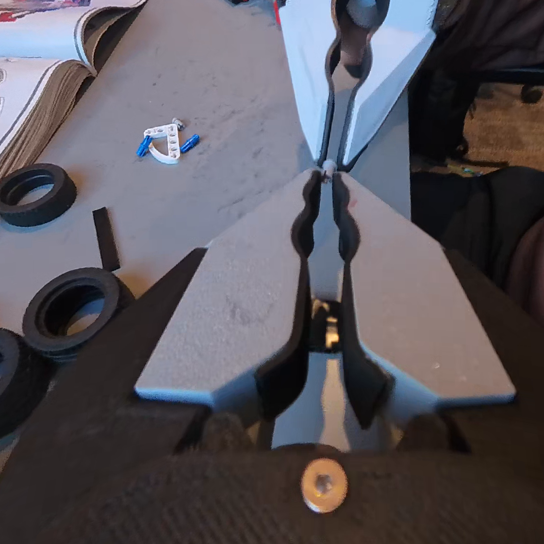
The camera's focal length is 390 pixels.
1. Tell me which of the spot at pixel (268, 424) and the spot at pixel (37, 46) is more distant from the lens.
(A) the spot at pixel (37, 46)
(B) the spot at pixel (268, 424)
(A) the spot at pixel (37, 46)
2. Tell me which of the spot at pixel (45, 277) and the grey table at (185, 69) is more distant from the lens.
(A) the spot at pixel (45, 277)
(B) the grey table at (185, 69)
(B) the grey table at (185, 69)
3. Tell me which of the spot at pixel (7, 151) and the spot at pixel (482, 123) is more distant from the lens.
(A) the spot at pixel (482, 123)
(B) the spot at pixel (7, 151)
(A) the spot at pixel (482, 123)
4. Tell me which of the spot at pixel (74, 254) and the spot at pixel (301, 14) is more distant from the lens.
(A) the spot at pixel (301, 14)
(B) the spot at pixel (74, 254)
(B) the spot at pixel (74, 254)
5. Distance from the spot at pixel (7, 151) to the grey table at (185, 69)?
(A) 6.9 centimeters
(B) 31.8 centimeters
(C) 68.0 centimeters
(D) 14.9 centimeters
(D) 14.9 centimeters
